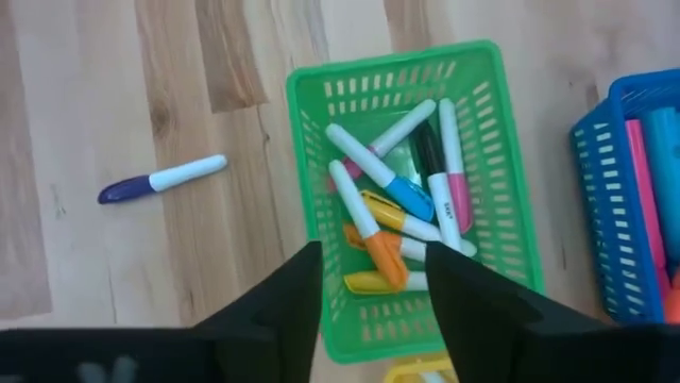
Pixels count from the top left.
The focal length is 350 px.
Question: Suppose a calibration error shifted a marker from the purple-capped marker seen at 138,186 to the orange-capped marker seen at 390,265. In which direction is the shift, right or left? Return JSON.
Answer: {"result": "right"}

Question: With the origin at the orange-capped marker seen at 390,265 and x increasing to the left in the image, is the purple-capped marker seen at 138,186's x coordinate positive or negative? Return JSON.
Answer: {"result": "positive"}

